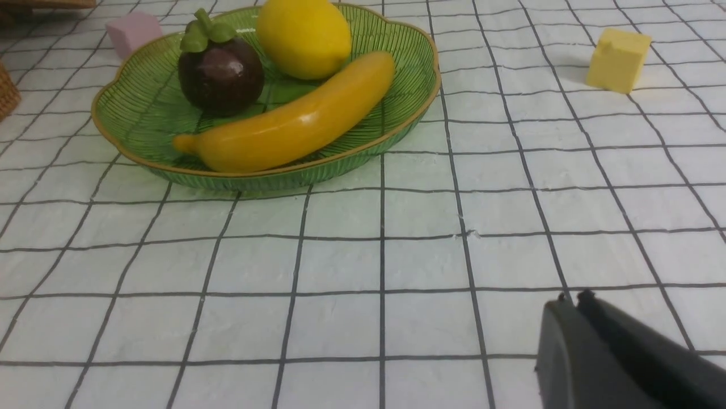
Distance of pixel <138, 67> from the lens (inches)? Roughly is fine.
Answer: Approx. 16 inches.
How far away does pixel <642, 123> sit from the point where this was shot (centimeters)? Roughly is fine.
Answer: Approx. 36 centimeters.
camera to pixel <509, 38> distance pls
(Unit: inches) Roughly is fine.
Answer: Approx. 19 inches.
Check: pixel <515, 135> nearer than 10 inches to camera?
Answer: No.
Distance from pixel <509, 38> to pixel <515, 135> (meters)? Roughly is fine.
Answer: Approx. 0.15 meters.
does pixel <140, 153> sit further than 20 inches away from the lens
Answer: No.
